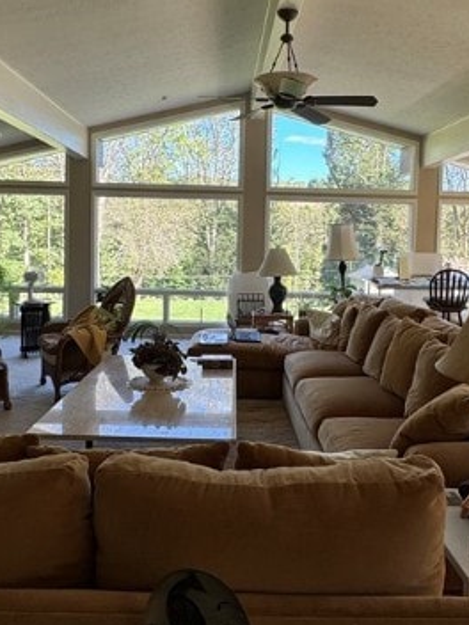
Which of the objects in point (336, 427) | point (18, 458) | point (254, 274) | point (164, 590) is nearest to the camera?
point (164, 590)

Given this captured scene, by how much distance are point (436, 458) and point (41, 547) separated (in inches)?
65.4

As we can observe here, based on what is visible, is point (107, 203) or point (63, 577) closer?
point (63, 577)

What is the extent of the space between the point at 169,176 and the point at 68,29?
3930 mm

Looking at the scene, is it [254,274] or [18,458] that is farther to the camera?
[254,274]

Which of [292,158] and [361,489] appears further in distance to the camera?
[292,158]

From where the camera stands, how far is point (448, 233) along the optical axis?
8.40 metres

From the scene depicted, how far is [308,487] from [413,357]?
2.43m

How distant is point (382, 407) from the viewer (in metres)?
3.71

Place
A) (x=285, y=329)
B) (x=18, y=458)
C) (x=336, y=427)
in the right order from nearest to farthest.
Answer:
(x=18, y=458) → (x=336, y=427) → (x=285, y=329)

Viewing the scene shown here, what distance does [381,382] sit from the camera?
4.08m

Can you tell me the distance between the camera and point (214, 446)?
1.72m

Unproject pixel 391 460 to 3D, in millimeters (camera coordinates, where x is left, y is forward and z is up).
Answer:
(-385, 1560, -356)

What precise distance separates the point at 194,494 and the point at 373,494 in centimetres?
40

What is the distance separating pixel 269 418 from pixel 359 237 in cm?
414

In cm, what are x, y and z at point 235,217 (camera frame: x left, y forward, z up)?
(-2, 835, 130)

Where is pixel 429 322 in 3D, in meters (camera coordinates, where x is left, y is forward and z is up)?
(-1.33, 4.29, -0.05)

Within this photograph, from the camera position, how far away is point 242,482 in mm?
1450

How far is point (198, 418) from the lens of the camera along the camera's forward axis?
341 centimetres

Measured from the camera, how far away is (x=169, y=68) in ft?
20.1

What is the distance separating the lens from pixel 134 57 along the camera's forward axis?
5.49 m

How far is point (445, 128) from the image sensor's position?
7434 mm

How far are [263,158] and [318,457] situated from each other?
22.5 feet
